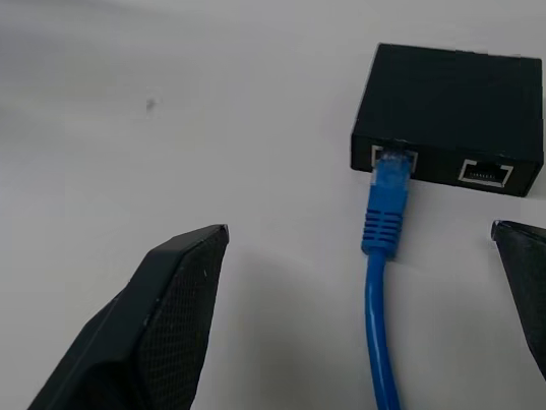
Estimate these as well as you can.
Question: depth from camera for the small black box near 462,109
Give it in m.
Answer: Somewhere near 0.129 meters.

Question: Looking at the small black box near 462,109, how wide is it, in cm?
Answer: Roughly 5.7 centimeters.

